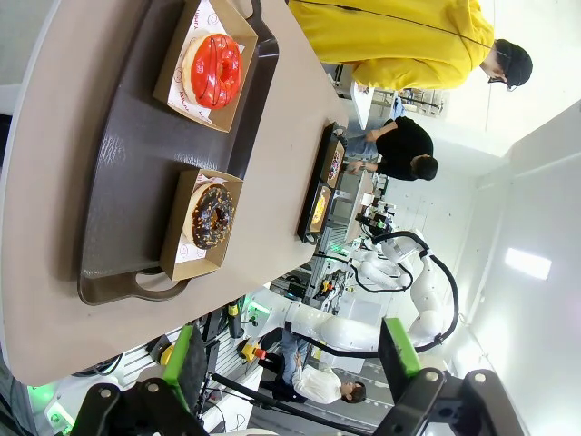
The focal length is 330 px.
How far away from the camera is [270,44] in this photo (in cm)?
47.4

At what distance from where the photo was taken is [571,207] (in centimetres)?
209.3

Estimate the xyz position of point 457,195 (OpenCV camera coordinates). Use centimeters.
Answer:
(262.6, -41.6, 470.0)

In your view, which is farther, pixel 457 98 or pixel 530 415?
pixel 457 98

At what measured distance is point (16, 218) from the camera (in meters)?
0.203

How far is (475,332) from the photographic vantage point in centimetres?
350.7

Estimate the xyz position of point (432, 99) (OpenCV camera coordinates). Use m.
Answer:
(2.079, -1.787, 4.253)

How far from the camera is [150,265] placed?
1.282 ft

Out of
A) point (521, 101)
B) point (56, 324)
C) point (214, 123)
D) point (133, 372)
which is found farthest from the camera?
point (521, 101)

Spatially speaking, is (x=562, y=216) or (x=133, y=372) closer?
(x=133, y=372)

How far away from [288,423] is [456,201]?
4044mm

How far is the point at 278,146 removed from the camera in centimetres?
67.5

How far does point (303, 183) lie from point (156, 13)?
0.665 metres

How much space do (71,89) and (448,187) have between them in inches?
206.14

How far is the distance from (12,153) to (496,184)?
498.2 centimetres

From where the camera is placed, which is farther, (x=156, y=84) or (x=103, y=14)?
(x=156, y=84)

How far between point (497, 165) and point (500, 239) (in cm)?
117.0

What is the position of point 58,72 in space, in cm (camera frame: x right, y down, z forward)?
(-18.9, -12.3, 20.1)

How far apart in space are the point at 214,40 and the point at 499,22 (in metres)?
4.734

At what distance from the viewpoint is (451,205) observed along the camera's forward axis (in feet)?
15.585

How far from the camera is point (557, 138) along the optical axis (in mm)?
2460

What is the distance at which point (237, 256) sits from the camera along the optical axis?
640mm

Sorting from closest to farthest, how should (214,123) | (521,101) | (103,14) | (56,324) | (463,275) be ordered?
(103,14), (56,324), (214,123), (521,101), (463,275)
